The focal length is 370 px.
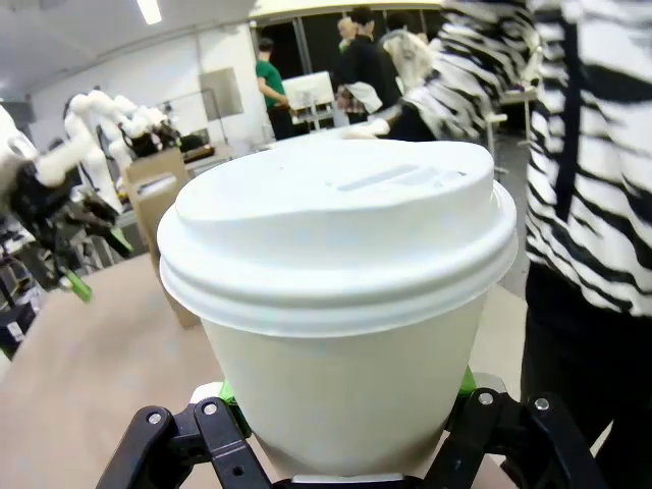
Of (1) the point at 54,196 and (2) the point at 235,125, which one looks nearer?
(1) the point at 54,196

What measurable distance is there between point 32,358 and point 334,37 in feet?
21.874

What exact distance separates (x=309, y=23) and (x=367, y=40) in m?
3.833

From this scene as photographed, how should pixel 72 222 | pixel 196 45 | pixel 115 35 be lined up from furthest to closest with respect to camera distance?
pixel 196 45
pixel 115 35
pixel 72 222

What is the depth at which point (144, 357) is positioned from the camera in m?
0.438

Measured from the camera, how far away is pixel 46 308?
0.637 m

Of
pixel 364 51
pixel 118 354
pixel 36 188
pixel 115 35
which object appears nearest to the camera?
pixel 36 188

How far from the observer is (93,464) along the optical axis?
280 millimetres

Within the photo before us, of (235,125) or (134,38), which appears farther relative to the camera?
(235,125)

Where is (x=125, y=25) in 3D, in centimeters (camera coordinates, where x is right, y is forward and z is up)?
(-276.7, 387.5, 312.4)

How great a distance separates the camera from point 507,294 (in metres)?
1.751

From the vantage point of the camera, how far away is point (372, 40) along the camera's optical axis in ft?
8.654

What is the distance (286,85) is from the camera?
4.403 m

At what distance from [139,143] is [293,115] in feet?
9.220

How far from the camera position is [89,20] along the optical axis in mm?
3188

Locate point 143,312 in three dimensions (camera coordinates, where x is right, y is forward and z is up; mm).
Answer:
(-299, 548, -97)

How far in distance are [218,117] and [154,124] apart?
4149 mm

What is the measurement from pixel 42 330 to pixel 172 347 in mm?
362

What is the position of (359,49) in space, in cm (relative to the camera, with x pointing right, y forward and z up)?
(24.7, 252.0, 154.7)

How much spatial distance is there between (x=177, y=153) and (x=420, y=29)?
701.5 cm

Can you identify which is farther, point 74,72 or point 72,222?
point 74,72

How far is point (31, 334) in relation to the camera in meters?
0.547

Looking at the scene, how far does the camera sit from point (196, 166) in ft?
6.067
